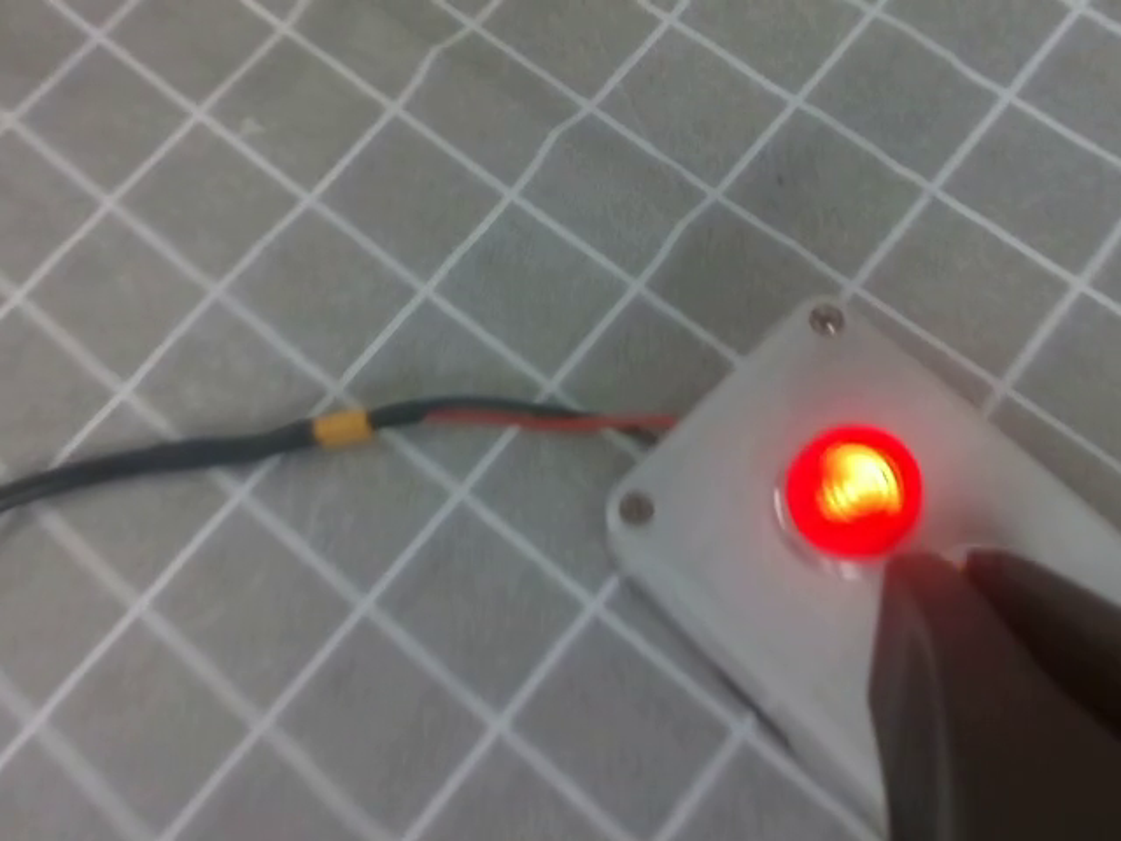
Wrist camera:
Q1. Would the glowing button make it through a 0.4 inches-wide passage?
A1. No.

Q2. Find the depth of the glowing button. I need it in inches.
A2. 8.2

